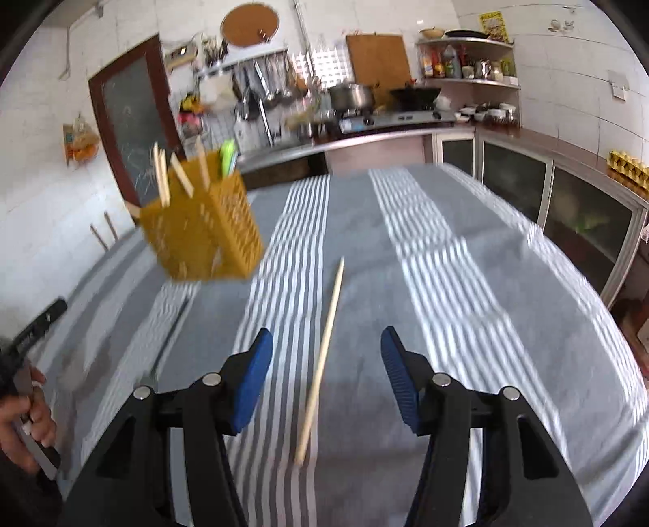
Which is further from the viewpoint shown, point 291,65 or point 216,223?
point 291,65

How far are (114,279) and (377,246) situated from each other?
1.798ft

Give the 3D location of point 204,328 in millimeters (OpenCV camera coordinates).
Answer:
(-138, 71, 256)

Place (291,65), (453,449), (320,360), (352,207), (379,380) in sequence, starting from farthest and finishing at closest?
(291,65)
(352,207)
(320,360)
(379,380)
(453,449)

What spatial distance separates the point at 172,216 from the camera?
26.8 centimetres

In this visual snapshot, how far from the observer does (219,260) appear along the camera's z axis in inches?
11.86

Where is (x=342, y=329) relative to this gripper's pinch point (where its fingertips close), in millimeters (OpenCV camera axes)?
(15, 21, 93)

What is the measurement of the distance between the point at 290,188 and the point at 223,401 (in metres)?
0.54

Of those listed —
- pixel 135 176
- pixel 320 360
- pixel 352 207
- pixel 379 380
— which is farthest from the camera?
pixel 135 176

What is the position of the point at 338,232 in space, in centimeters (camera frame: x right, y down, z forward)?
(2.0, -4.9, 36.1)

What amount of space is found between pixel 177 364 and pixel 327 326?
6.59 inches

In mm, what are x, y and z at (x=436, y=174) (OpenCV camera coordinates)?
(245, -204, 484)

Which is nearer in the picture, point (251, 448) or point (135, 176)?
point (251, 448)

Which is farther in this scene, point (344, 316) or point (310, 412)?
point (344, 316)

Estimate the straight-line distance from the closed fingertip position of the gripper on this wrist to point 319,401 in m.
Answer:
0.08

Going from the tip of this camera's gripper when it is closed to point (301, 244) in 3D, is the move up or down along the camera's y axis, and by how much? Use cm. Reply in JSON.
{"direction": "up", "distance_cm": 6.9}

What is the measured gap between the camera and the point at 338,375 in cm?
18.5

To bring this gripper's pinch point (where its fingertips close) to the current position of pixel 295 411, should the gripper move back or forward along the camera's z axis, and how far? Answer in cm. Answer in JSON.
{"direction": "forward", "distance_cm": 3.7}

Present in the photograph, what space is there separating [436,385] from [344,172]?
1189 millimetres

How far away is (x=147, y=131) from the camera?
1203 mm

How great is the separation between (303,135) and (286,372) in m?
1.49

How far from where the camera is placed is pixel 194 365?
21.5cm

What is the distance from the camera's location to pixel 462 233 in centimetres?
29.5

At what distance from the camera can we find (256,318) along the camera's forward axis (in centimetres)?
25.6

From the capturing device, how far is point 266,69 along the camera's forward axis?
1.14m

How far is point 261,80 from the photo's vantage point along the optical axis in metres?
1.16

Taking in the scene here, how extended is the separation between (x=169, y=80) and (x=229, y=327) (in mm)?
1762
